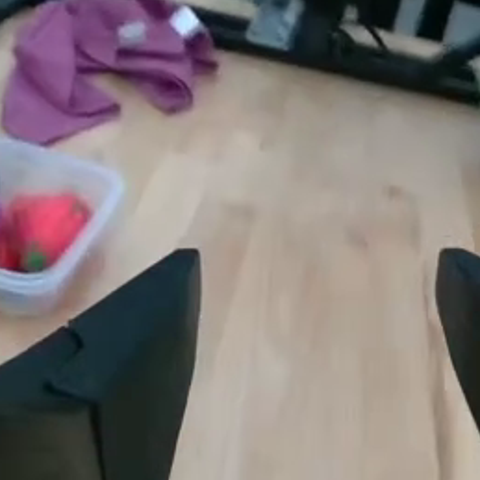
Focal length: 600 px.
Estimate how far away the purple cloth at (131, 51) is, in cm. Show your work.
Physical size ≈ 21.5 cm
Opposite edges: (9, 82), (207, 33)
Apparent size = √((207 - 9)² + (82 - 33)²) = 204 px
Distance = focal length · physical size / apparent size = 600 · 21.5 / 204 = 63.2 cm
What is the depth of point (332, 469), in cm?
33.2
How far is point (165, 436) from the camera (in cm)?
8.3
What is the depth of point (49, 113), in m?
0.558
